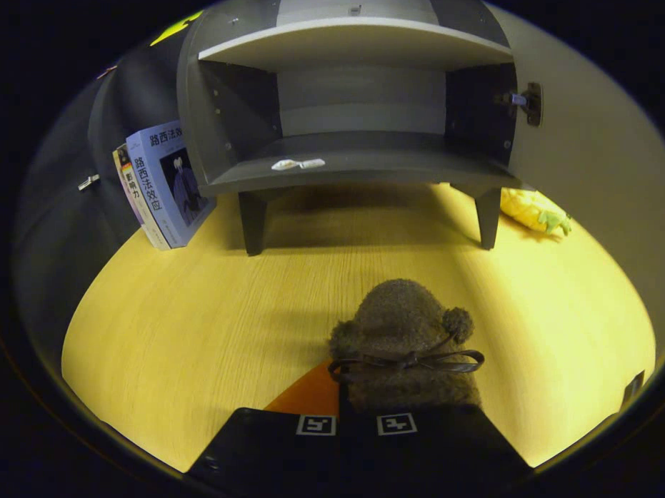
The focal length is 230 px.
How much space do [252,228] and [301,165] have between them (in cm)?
11.8

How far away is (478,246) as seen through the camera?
0.26 metres

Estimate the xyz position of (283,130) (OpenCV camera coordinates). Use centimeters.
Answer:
(-11.4, -29.5, 44.1)

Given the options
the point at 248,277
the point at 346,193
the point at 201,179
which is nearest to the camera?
the point at 201,179

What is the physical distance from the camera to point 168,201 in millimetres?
303

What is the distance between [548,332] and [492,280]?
98 mm

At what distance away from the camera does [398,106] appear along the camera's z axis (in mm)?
381

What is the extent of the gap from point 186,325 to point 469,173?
342mm

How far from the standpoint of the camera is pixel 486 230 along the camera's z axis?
0.814ft

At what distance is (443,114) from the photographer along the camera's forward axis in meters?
0.37

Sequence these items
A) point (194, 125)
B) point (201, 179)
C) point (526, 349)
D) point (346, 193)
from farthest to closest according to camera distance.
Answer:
point (346, 193)
point (201, 179)
point (194, 125)
point (526, 349)

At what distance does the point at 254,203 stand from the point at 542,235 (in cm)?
43.3

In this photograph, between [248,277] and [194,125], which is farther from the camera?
[248,277]

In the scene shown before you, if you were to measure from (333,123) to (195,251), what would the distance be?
38.4 centimetres

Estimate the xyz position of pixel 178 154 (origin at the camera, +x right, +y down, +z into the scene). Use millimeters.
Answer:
(-272, -189, 309)

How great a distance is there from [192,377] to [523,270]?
0.39 m

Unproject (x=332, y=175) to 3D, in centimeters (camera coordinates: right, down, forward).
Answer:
(-0.1, -7.6, 20.1)

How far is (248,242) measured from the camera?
0.29 metres

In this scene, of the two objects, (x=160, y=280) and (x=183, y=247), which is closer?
(x=160, y=280)

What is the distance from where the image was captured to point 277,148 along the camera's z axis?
32.8 cm

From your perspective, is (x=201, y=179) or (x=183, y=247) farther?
(x=183, y=247)

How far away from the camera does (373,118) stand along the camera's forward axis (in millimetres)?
409

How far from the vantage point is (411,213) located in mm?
339
